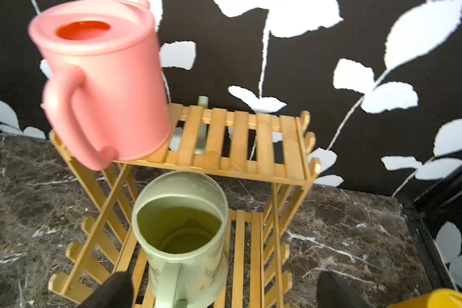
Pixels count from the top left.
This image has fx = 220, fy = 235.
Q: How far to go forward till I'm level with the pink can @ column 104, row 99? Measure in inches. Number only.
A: 4.8
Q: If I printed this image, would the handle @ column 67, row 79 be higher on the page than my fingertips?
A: Yes
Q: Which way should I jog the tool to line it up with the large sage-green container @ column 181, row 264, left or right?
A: left
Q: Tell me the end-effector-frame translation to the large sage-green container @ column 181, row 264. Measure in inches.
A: left: 1.8; down: 4.7; forward: 4.1
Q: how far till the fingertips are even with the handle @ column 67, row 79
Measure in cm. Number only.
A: 9.9
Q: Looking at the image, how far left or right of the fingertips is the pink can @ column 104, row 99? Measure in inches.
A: left: 3.9
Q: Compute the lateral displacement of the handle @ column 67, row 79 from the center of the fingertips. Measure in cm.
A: left: 11.1
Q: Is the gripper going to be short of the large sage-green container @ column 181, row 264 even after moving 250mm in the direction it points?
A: No
